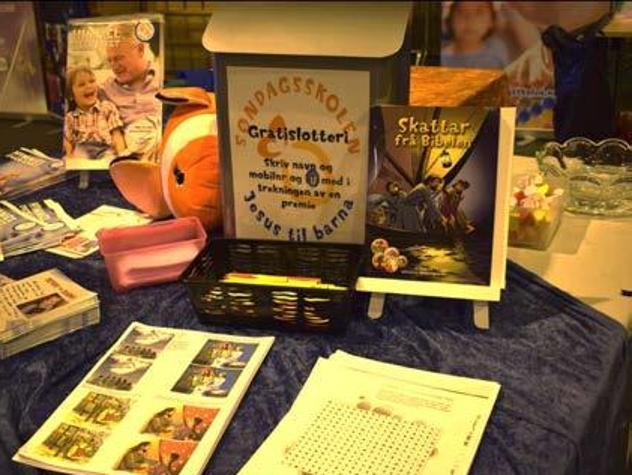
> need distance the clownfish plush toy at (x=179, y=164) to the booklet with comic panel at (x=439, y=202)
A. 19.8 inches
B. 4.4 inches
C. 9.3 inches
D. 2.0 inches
A
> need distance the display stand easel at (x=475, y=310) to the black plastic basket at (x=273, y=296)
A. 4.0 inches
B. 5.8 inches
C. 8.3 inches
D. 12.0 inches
D
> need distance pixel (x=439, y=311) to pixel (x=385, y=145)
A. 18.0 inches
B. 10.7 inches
B
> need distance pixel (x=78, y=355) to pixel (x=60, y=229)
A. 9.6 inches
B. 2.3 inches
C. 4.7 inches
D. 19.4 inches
D
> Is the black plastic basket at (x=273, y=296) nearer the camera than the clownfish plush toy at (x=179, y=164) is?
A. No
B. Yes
B
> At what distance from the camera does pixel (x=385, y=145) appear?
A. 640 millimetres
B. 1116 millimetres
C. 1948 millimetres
C
